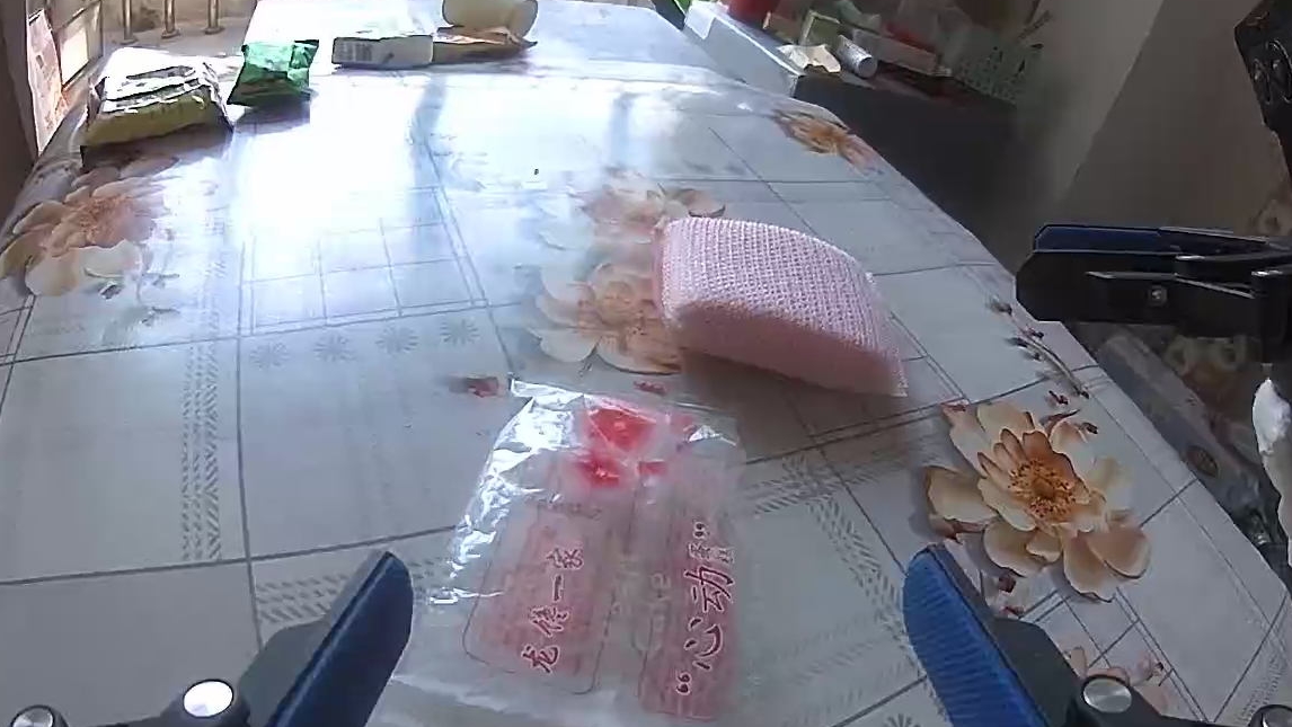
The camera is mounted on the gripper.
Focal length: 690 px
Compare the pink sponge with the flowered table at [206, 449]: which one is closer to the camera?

The nearer one is the flowered table.

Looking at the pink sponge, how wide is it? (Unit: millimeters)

That'd be about 101 millimeters.

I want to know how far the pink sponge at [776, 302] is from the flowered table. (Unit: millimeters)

It comes to 212 millimeters.

